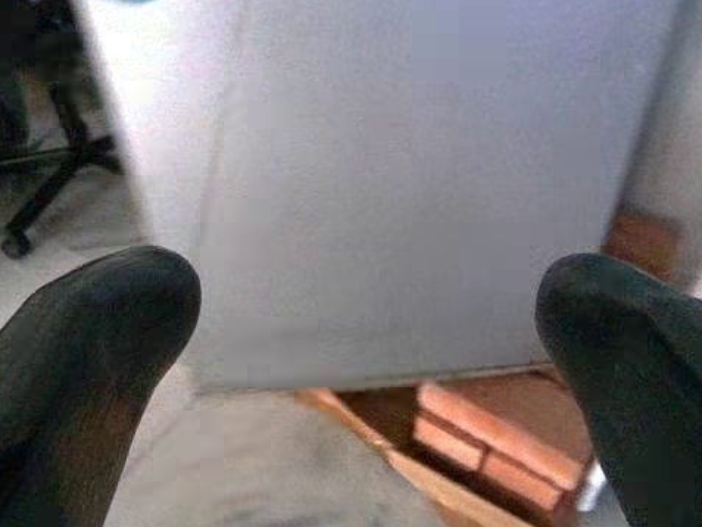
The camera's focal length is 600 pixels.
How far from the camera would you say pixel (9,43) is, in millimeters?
About 951 millimeters from the camera.
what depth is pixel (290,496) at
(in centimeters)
It's about 82.9 centimeters away.
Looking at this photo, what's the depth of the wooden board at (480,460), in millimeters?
743 millimeters from the camera.
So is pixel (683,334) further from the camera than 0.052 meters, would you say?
Yes.
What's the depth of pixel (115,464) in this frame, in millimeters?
Its depth is about 81 millimeters.
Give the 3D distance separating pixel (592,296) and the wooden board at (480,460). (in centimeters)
About 70.6 centimeters.
